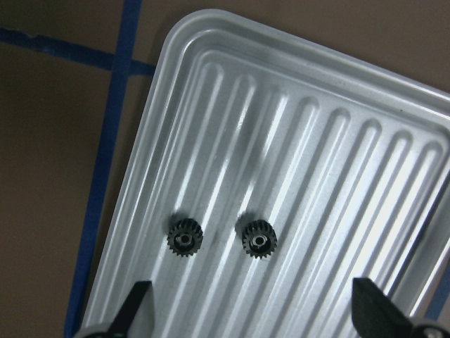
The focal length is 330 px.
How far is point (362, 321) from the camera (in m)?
0.134
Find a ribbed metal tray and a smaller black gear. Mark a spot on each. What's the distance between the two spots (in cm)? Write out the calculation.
Ribbed metal tray: at (266, 124), depth ≈ 19.9 cm
Smaller black gear: at (185, 237), depth ≈ 20.9 cm
Gap across the image ≈ 8.7 cm
Depth gap = 20.9 - 19.9 = 1.0 cm
Straight-line distance = sqrt(gap across the image^2 + depth gap^2) = sqrt(8.7^2 + 1.0^2) = 8.8 cm
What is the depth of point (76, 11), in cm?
18.8
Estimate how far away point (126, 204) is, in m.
0.210
